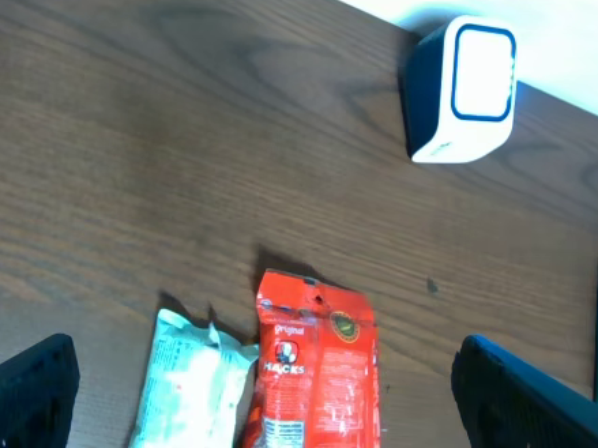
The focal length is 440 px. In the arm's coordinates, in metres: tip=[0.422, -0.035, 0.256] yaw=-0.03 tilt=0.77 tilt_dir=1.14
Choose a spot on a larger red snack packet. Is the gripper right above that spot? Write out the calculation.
Larger red snack packet: at (315, 409)
Spot straight below the gripper: (137, 325)
Gap right in the picture ≈ 0.131 m
Gap up in the picture ≈ -0.060 m
Picture right, in the arm's axes = (cos(yaw), sin(yaw)) = (cos(-0.03), sin(-0.03)) = (1.000, -0.030)
Picture up, in the arm's axes = (-sin(yaw), cos(yaw)) = (0.030, 1.000)
Move = gap right · picture right + gap up · picture up = 0.131 · (1.000, -0.030) + (-0.060) · (0.030, 1.000) = (0.129, -0.064) m
New position = tip + move = (0.422, -0.035) + (0.129, -0.064) = (0.551, -0.099) m
Distance to move = √(0.129² + (-0.064)²) = 0.144 m
Lined up (within 0.02 m)? 0.144 ≥ 0.02, so no
